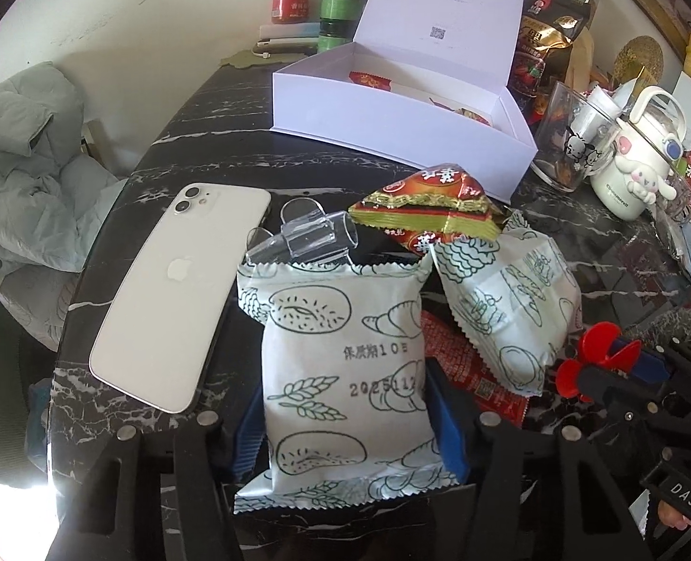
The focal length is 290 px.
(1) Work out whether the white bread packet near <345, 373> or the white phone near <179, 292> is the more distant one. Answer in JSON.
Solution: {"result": "white phone"}
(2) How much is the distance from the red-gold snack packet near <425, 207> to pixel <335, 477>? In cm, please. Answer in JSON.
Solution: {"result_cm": 11.7}
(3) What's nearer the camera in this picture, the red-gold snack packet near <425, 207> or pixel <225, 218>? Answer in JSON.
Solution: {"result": "red-gold snack packet near <425, 207>"}
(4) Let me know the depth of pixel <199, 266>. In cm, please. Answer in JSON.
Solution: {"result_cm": 14.4}
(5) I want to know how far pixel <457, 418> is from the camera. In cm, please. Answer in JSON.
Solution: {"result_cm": 7.5}
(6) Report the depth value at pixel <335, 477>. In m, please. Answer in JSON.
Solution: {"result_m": 0.080}
